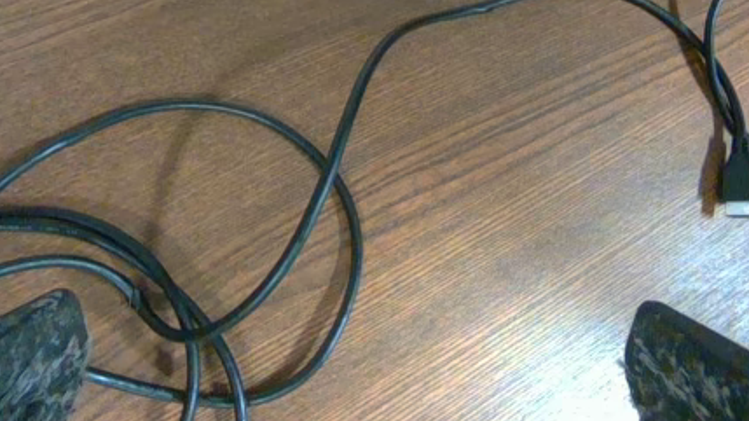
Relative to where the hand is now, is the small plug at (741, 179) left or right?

right

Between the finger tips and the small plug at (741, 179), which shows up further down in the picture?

the finger tips

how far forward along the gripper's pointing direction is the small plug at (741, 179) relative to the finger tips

225 mm

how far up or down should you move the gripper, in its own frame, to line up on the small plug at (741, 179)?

down: 108 mm

